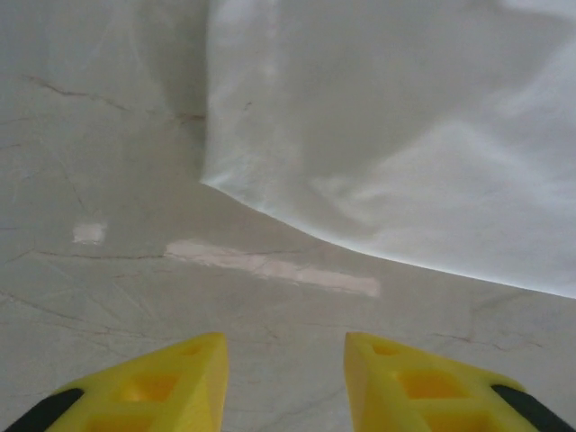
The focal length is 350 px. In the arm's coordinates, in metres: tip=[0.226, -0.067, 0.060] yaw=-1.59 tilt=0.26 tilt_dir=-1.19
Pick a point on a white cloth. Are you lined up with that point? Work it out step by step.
White cloth: pixel (402, 130)
Where the gripper would land: (256, 271)
Offset right in the picture ≈ 0.054 m
Offset up in the picture ≈ 0.051 m
Picture right, in the arm's axes = (cos(yaw), sin(yaw)) = (cos(-1.59), sin(-1.59)) = (-0.019, -1.000)
Picture up, in the arm's axes = (-sin(yaw), cos(yaw)) = (1.000, -0.019)
Move = offset right × picture right + offset up × picture up = 0.054 × (-0.019, -1.000) + 0.051 × (1.000, -0.019) = (0.050, -0.055) m
Goal = tip + move = (0.226, -0.067) + (0.050, -0.055) = (0.276, -0.122) m
Distance to move = √(0.050² + (-0.055)²) = 0.074 m
Lined up (within 0.02 m)? 0.074 ≥ 0.02, so no
